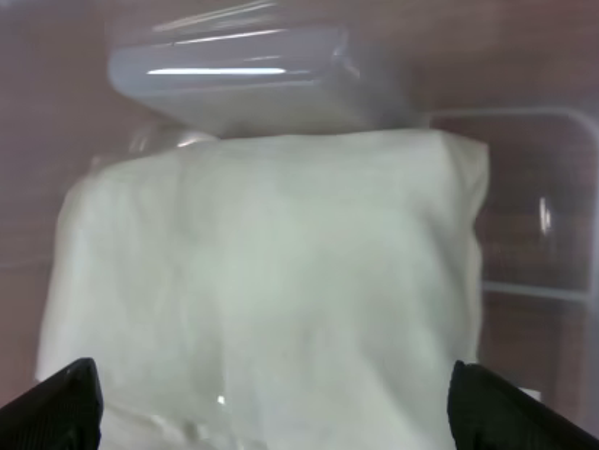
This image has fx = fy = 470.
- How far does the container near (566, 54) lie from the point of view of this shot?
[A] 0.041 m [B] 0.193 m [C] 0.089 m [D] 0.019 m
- B
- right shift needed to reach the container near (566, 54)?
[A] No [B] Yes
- B
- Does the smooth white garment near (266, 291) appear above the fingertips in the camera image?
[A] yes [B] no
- A
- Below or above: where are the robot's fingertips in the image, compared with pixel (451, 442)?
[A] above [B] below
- A
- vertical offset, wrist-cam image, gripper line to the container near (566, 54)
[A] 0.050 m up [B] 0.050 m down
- A
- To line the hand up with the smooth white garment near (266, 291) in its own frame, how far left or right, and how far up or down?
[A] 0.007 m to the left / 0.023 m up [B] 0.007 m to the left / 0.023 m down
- B
